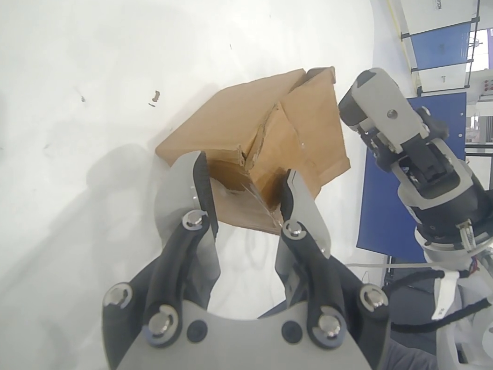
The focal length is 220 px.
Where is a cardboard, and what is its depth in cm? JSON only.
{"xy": [258, 130], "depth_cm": 11.5}
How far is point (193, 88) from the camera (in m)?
0.17
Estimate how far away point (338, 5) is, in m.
0.37
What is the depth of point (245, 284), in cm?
23.3
